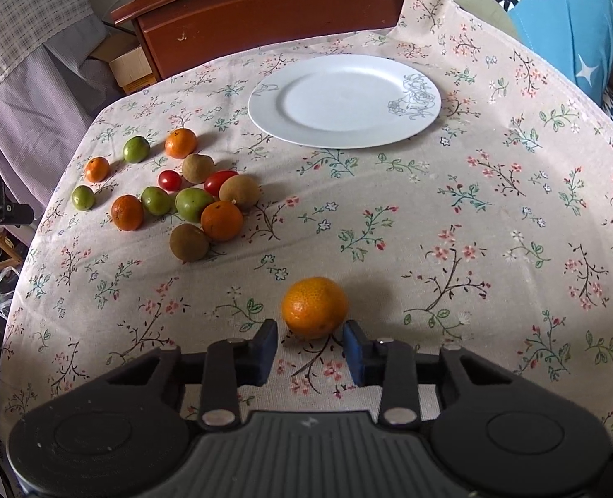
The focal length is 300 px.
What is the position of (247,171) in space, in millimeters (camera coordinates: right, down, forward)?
(-51, -67, 258)

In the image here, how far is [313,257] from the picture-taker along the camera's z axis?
0.203 m

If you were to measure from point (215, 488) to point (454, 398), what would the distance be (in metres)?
0.058

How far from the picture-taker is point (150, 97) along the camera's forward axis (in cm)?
40.5

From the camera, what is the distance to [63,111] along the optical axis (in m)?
0.441

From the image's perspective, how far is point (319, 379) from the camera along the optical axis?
0.156 m

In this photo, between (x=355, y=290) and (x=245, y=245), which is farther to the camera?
(x=245, y=245)

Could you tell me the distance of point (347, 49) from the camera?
0.390m

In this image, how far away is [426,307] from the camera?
0.170m

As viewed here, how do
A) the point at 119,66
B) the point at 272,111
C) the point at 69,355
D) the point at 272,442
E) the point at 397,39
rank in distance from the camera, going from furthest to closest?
the point at 119,66
the point at 397,39
the point at 272,111
the point at 69,355
the point at 272,442

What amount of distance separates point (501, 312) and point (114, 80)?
76.8 centimetres

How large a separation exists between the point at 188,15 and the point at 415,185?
417 mm

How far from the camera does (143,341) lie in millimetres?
183

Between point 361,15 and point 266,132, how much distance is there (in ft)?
0.997

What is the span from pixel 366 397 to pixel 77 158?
0.471 m

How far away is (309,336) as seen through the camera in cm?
15.8

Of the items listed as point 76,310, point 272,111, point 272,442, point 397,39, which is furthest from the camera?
point 397,39

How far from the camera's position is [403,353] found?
3.40 inches

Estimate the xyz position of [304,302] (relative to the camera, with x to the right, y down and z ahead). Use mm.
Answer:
(-1, 27, 153)

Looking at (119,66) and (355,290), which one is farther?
(119,66)

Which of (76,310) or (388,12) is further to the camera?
(388,12)

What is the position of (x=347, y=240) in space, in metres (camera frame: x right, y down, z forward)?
(0.027, -0.006, 0.207)

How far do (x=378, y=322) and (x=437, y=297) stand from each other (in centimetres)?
4.0
